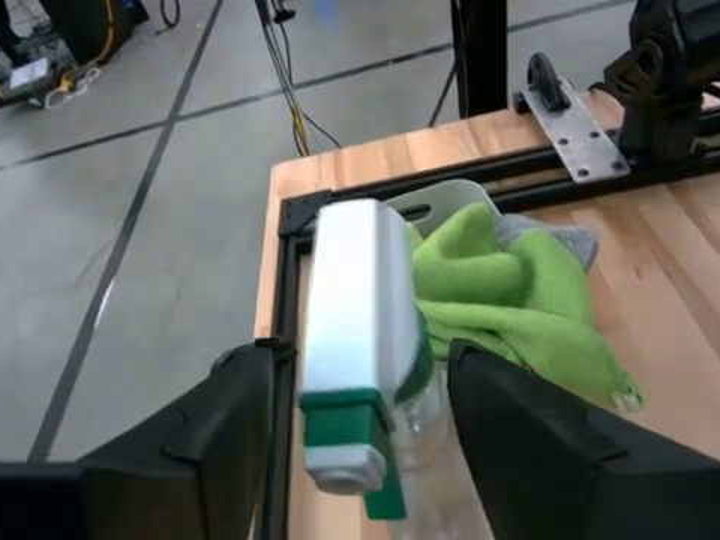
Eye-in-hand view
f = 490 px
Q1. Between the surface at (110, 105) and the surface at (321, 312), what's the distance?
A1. It's about 3.45 meters.

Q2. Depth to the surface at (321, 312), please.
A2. Looks like 0.11 meters.

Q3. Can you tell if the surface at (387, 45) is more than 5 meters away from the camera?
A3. no

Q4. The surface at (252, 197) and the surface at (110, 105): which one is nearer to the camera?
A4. It's the surface at (252, 197).

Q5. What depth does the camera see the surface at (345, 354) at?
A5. It's roughly 0.10 meters from the lens.

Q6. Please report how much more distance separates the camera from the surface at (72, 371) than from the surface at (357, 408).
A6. The gap is 1.52 meters.

